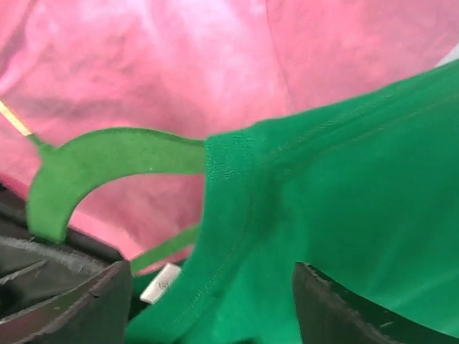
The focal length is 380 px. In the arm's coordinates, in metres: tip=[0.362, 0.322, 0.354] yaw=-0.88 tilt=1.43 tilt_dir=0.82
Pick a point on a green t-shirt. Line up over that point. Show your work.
Green t-shirt: pixel (389, 189)
Spot straight below the gripper: (273, 293)
Offset right in the picture ~ 0.062 m
Offset up in the picture ~ 0.024 m
Picture right, in the arm's axes = (cos(yaw), sin(yaw)) = (cos(-0.88), sin(-0.88)) = (0.637, -0.771)
Picture up, in the arm's axes = (-sin(yaw), cos(yaw)) = (0.771, 0.637)
Move = offset right * picture right + offset up * picture up = 0.062 * (0.637, -0.771) + 0.024 * (0.771, 0.637) = (0.058, -0.033) m
Target = tip + move = (0.362, 0.322) + (0.058, -0.033) = (0.420, 0.289) m
Distance to move = sqrt(0.058**2 + (-0.033)**2) = 0.067 m
Already lined up (within 0.02 m)? 0.067 >= 0.02, so no
